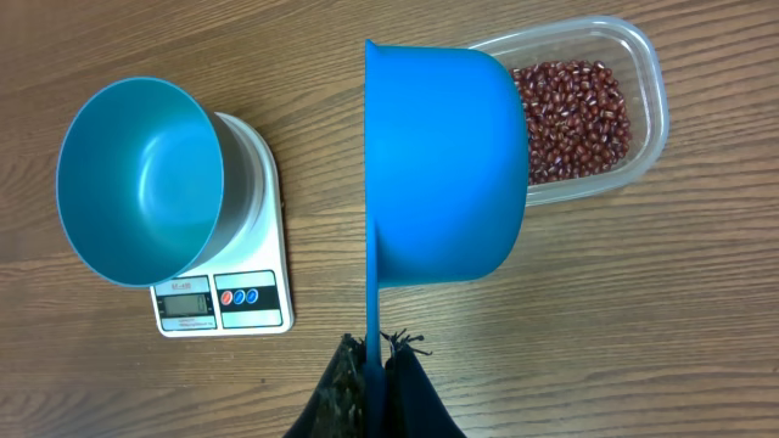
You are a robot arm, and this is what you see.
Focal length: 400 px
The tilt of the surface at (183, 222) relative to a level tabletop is 9 degrees.
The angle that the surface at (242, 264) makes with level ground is 7 degrees.
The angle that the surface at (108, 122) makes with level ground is 73 degrees.
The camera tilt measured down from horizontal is 76 degrees.
